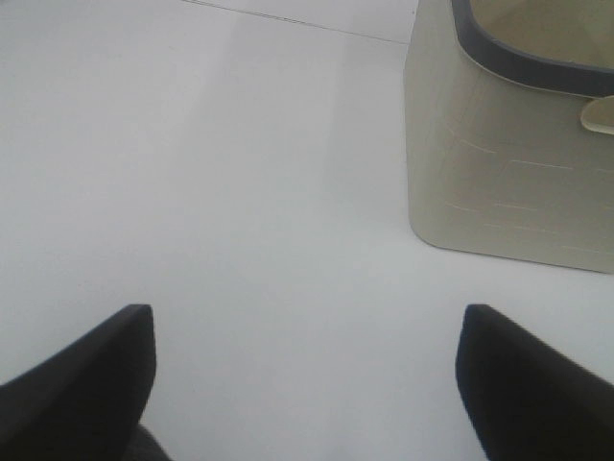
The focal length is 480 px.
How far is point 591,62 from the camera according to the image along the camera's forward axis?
51.2cm

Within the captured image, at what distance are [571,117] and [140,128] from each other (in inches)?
15.41

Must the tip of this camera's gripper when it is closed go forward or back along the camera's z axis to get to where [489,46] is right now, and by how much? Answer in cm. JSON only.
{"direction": "forward", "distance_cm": 16.2}

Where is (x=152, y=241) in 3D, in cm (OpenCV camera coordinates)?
(-13.3, 2.4, 41.2)

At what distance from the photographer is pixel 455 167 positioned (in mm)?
358

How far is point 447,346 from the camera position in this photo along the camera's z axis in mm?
376

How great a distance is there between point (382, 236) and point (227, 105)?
0.767 feet

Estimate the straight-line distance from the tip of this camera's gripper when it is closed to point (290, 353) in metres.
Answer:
0.251

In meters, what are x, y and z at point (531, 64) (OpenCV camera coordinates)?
(0.128, -0.085, 0.276)

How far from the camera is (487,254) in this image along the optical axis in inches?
17.14

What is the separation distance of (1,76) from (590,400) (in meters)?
0.618

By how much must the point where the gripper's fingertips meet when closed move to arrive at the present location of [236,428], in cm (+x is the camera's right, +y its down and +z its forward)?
(-4.7, 11.2, 20.3)

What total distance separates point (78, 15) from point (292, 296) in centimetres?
48.3

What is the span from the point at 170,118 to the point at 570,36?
1.399 ft

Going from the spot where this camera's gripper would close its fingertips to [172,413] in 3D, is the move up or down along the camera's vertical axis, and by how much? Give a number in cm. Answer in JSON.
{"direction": "down", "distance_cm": 10.3}

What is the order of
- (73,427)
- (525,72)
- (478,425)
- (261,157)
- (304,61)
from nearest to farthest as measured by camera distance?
(73,427)
(478,425)
(525,72)
(261,157)
(304,61)

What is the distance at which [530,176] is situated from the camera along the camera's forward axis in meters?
0.346

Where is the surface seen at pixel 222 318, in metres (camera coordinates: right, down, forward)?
(-0.066, 0.081, 0.373)

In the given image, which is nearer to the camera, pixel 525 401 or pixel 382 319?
pixel 525 401

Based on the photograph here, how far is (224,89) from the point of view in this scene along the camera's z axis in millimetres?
554

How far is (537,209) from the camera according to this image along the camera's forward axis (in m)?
0.375

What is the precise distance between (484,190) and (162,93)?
361 mm

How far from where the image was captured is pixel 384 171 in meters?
0.494

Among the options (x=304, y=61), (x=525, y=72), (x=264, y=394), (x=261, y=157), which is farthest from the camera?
(x=304, y=61)

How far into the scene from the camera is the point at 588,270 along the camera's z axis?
1.423 ft

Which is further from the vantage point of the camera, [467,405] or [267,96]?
[267,96]

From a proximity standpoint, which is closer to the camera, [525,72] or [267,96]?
[525,72]
